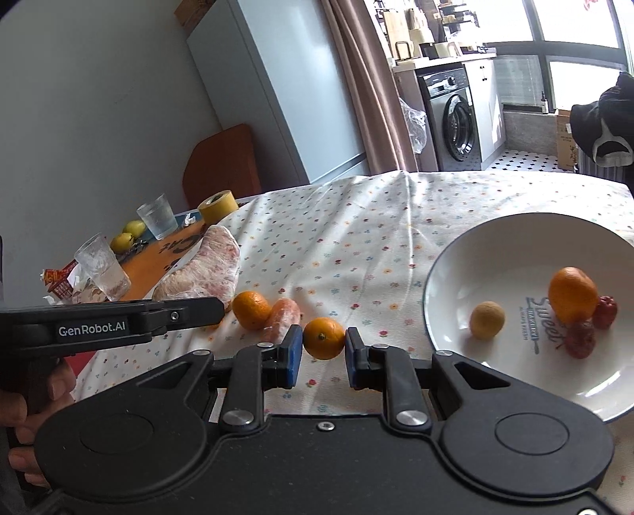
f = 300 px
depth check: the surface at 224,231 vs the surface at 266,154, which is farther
The surface at 266,154
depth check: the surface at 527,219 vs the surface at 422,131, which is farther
The surface at 422,131
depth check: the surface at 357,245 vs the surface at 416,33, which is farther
The surface at 416,33
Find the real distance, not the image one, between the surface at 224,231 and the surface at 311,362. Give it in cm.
12.8cm
